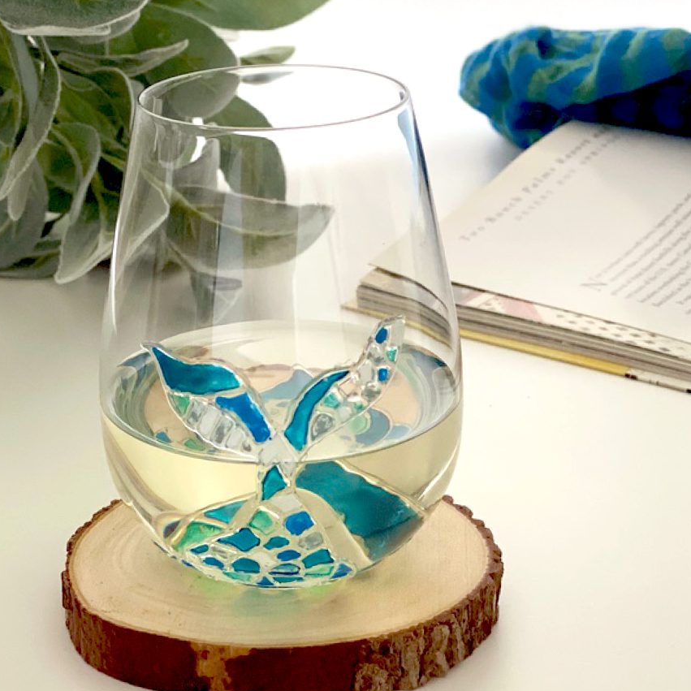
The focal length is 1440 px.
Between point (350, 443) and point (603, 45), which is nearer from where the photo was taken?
point (350, 443)

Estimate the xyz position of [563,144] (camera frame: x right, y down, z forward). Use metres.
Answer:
(0.16, -0.15, 1.05)

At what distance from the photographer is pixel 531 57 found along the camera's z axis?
1.12 m

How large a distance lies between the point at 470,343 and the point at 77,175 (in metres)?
0.25

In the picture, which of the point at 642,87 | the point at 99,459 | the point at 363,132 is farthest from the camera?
the point at 642,87

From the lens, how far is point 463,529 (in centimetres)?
58

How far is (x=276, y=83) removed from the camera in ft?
1.84

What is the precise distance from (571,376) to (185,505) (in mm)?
351

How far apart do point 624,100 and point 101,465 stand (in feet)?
1.82

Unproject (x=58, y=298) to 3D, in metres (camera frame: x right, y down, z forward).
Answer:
(-0.18, -0.03, 0.89)

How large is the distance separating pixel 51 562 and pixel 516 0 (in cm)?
99

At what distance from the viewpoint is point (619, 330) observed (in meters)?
0.82

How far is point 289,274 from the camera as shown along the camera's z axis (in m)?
0.49

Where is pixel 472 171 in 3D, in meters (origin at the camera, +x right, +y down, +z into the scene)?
(0.10, -0.13, 1.12)

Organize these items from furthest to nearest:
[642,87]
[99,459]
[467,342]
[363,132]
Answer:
[642,87], [467,342], [99,459], [363,132]

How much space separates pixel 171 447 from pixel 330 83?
0.15 m

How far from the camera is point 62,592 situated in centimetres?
55

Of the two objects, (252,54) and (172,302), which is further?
(252,54)

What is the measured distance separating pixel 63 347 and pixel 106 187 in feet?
0.34

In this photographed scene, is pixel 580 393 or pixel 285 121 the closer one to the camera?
pixel 285 121

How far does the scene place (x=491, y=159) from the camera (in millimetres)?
1141

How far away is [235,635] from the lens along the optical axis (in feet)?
1.67

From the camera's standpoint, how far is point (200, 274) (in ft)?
1.61
